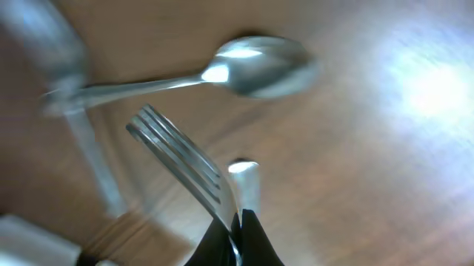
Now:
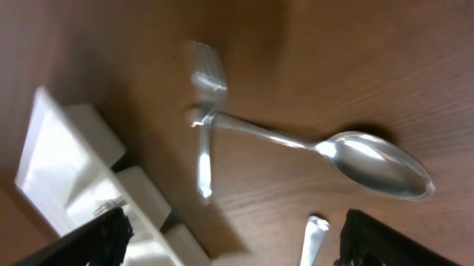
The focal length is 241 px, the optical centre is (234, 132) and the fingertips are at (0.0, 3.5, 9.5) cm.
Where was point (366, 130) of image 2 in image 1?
[239, 35]
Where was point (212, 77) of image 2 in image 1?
[58, 45]
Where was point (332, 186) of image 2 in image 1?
[238, 119]
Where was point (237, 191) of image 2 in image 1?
[152, 176]
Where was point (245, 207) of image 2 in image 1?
[168, 193]
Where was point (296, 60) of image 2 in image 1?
out of view
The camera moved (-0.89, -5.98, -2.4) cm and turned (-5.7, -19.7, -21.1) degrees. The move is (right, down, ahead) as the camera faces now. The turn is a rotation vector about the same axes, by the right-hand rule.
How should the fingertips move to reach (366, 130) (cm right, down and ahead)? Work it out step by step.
Match in image 1: (239, 35)
Lens distortion: small
Without the rotation = (239, 35) rotated by (5.7, 19.7, 21.1) degrees = (373, 21)
Shift in y = 21 − 130 = -109 px
Pixels from centre = 21 − 132 = -111 px
Depth = (focal length × move down − pixels from centre × move ahead) / shift = (241 × (-5.98) − (-111) × (-2.4)) / (-109) = (-1441.18 − 266.4) / (-109) = -1707.58 / (-109) = 15.7 cm
Right of the camera = (x − centre x) × depth / focal length = (366 − 234) × 15.7 / 241 = 8.6 cm
Down from the camera = (y − centre y) × depth / focal length = (130 − 132) × 15.7 / 241 = -0.1 cm
From the fingertips = (right, down, depth) − fingertips = (8.6, -0.1, 15.7) − (0.0, 3.5, 9.5) = (8.6, -3.6, 6.2) cm
Would closing now pinch that exact spot? no
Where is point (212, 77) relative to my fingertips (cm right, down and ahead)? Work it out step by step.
Match in image 1: (58, 45)
Lens distortion: small
Without the rotation = (58, 45) rotated by (5.7, 19.7, 21.1) degrees = (197, -7)
Shift in y = -7 − 77 = -84 px
Pixels from centre = -7 − 132 = -139 px
Depth = (focal length × move down − pixels from centre × move ahead) / shift = (241 × (-5.98) − (-139) × (-2.4)) / (-84) = (-1441.18 − 333.6) / (-84) = -1774.78 / (-84) = 21.1 cm
Right of the camera = (x − centre x) × depth / focal length = (212 − 234) × 21.1 / 241 = -1.9 cm
Down from the camera = (y − centre y) × depth / focal length = (77 − 132) × 21.1 / 241 = -4.8 cm
From the fingertips = (right, down, depth) − fingertips = (-1.9, -4.8, 21.1) − (0.0, 3.5, 9.5) = (-1.9, -8.3, 11.6) cm
Would closing now pinch that exact spot? no
